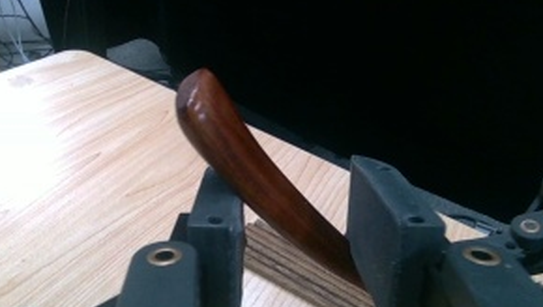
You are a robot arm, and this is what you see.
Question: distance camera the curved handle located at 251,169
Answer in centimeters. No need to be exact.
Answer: Its depth is about 9 centimeters.

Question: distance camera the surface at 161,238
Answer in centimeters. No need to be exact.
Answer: Its depth is about 30 centimeters.

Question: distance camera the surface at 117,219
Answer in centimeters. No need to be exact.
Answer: Its depth is about 30 centimeters.

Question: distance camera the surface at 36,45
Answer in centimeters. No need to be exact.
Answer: Its depth is about 160 centimeters.

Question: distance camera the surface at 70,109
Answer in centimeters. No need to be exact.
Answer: Its depth is about 40 centimeters.

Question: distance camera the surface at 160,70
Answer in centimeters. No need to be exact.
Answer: Its depth is about 152 centimeters.

